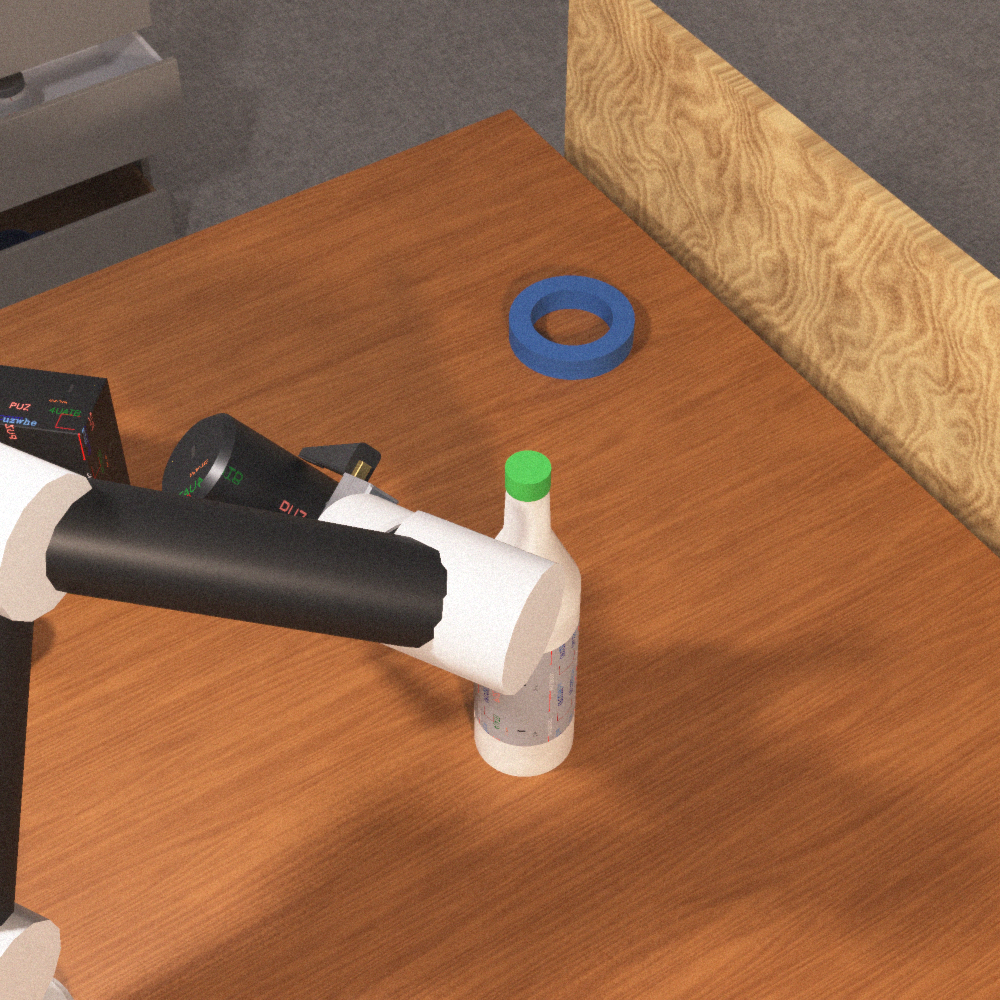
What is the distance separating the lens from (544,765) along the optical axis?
4.568 feet

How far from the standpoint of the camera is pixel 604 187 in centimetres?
202.0

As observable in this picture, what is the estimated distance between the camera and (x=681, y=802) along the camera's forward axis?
1382 millimetres

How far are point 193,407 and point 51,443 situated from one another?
247mm

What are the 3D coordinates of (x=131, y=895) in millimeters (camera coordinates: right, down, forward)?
(-264, 284, 1330)

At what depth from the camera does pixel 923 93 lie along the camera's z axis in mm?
3451

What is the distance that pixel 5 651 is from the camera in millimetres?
1006

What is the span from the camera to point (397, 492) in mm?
1592

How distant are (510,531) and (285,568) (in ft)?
0.782

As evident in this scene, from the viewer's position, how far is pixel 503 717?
1.347m

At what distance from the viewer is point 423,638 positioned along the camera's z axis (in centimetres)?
107.5

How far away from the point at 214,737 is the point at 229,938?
0.568 ft

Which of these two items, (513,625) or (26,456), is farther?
(513,625)

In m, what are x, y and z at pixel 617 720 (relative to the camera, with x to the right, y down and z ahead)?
(0.091, 0.170, 1.432)

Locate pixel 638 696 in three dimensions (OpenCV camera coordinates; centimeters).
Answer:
(10.8, 15.3, 144.7)

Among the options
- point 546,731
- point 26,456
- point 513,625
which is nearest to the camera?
point 26,456

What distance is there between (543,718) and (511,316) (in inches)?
19.15

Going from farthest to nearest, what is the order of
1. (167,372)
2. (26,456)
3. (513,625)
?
(167,372)
(513,625)
(26,456)

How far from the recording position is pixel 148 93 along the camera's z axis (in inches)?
106.59

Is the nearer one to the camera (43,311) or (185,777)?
(185,777)

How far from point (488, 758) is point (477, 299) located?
1.723ft

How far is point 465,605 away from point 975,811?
51.6cm

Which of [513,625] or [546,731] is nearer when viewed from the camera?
[513,625]
